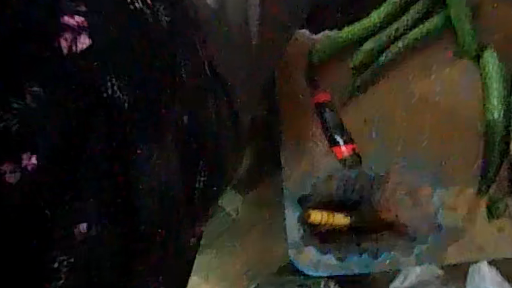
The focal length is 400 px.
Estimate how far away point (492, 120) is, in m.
0.65
